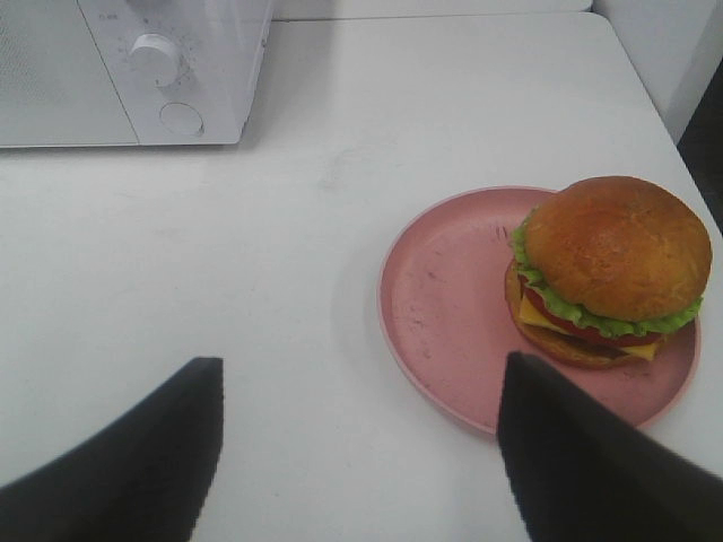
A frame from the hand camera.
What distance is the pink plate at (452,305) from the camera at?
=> 407 millimetres
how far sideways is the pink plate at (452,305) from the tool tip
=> right 71 millimetres
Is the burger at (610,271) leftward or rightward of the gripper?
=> right
